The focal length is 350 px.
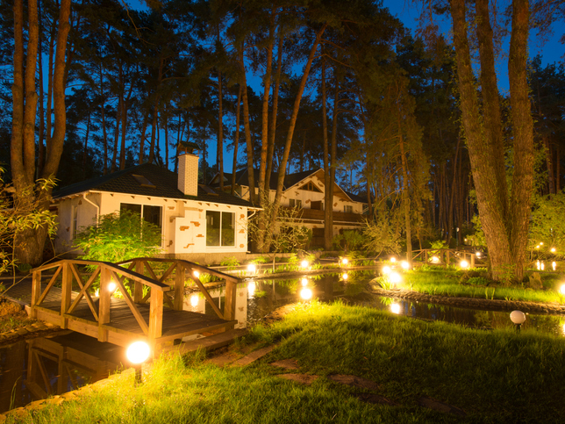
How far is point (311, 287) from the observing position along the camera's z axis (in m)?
12.3

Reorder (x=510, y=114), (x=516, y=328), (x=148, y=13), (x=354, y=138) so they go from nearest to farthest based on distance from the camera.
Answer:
(x=516, y=328) < (x=510, y=114) < (x=148, y=13) < (x=354, y=138)

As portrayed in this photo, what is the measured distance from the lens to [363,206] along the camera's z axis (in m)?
41.3

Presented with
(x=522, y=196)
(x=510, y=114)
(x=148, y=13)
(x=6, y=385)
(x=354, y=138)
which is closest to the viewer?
(x=6, y=385)

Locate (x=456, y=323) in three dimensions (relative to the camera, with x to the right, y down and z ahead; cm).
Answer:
(366, 234, 720)

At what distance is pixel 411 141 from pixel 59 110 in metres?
15.9

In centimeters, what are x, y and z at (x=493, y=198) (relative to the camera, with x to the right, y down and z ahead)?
(674, -42, 1093)

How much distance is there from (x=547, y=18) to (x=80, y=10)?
20148 mm

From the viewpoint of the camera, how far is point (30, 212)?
296 inches

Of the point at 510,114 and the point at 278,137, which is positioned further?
the point at 278,137

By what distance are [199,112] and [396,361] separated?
2650 cm

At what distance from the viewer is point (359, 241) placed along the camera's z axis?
26.8 meters

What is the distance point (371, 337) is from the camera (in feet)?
17.8

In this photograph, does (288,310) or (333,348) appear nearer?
(333,348)

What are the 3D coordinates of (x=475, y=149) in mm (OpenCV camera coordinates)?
(6343, -2041, 11230)

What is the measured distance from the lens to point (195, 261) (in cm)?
1651

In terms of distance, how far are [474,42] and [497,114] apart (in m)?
2.70

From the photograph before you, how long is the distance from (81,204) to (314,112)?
805 inches

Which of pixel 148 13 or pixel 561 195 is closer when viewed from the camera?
pixel 561 195

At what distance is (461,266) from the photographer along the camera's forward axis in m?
15.3

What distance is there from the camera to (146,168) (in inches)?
711

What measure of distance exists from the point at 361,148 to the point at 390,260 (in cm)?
639

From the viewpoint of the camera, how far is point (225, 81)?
25.6 meters
